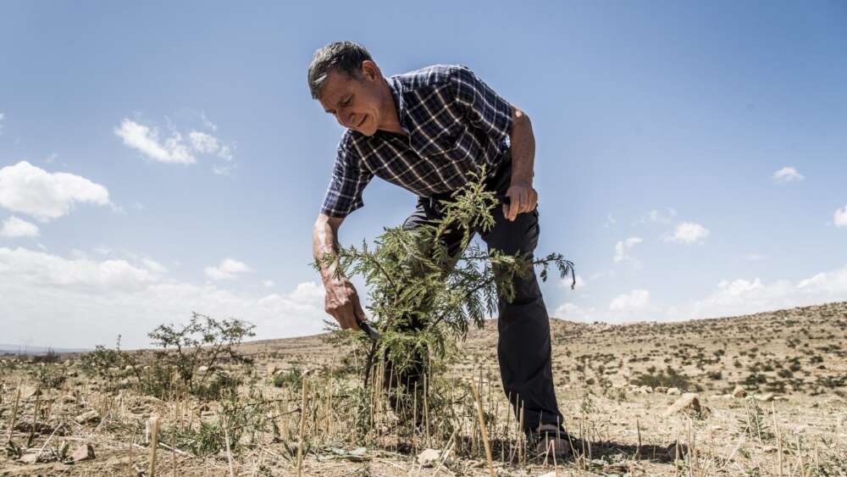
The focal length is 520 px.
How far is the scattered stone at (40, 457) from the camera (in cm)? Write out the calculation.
Edge pixels: (19, 459), (56, 456)
True size ≈ 15.4 cm
Apparent size = √((56 - 19)² + (459 - 456)²) = 37 px
Depth = focal length × true size / apparent size = 520 × 15.4 / 37 = 216.4 cm
